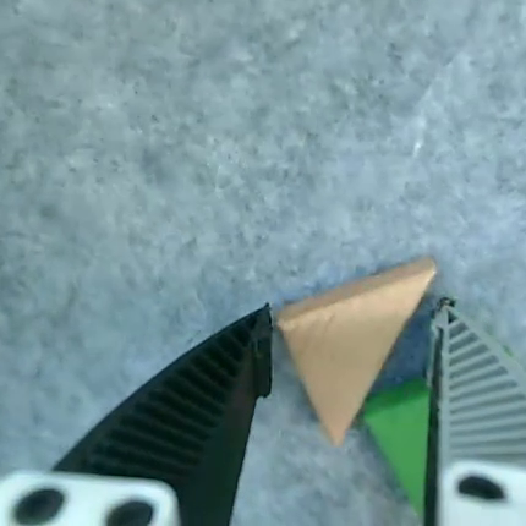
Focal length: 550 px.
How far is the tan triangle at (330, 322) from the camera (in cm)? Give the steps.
Real size ~ 2.2 cm
Edges: (296, 303), (388, 354)
Size in the image = sqrt((388 - 296)**2 + (354 - 303)**2) = 105 px
Depth = focal length * real size / size in the image = 550 * 2.2 / 105 = 11.5 cm
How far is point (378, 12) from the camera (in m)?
0.100
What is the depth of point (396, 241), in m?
0.115
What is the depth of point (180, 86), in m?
0.107
